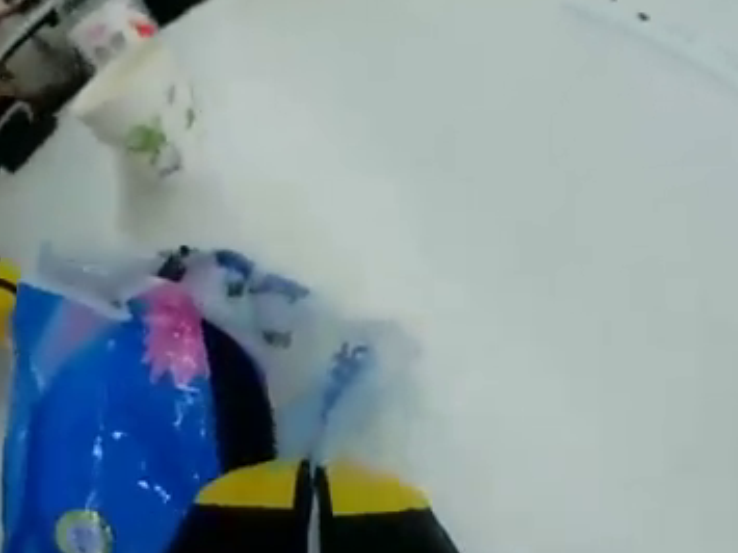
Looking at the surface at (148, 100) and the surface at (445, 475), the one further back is the surface at (148, 100).
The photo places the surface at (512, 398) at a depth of 13.7 centimeters.
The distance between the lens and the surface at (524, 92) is 21.3 centimeters.
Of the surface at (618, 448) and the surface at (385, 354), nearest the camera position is the surface at (618, 448).
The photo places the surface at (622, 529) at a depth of 10.3 centimeters.
